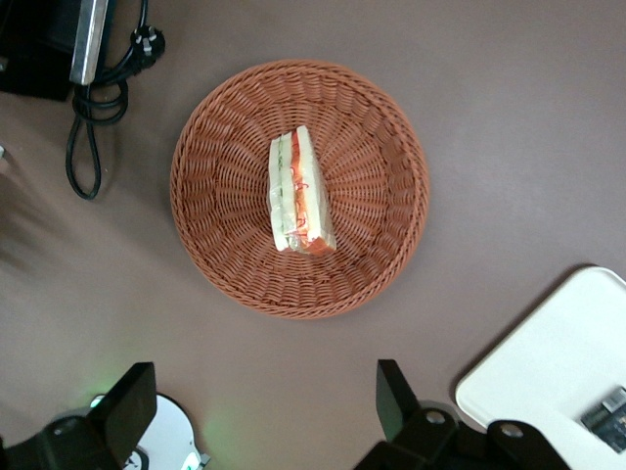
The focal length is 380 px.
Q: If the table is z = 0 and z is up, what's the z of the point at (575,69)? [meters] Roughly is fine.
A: 0.00 m
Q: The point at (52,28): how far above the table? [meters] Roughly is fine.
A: 0.07 m
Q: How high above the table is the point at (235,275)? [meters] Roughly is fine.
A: 0.04 m
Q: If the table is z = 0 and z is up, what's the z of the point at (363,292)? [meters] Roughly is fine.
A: 0.06 m
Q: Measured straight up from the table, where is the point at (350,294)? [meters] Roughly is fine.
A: 0.05 m
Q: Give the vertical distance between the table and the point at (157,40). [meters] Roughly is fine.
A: 0.02 m
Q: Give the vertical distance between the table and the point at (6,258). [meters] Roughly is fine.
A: 0.00 m
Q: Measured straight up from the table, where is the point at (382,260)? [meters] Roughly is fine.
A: 0.04 m
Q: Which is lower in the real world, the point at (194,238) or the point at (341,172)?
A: the point at (341,172)
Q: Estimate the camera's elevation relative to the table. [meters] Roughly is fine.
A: 0.48 m
